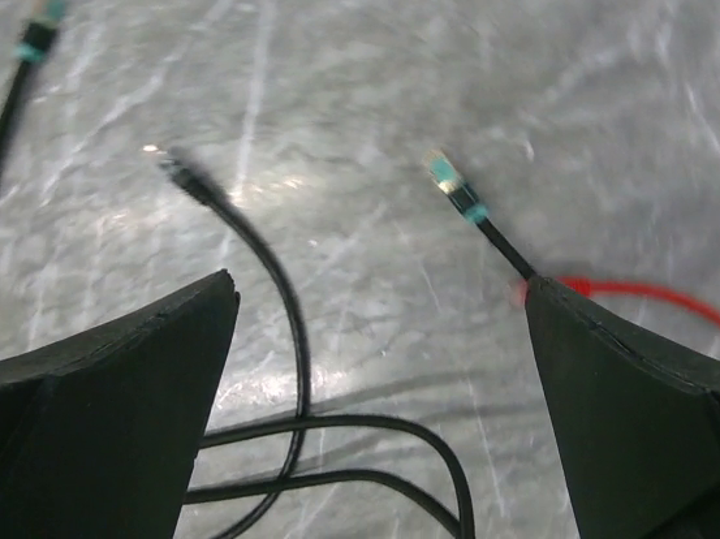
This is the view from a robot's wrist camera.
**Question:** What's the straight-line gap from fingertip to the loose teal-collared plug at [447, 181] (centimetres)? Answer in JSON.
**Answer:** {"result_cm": 13.9}

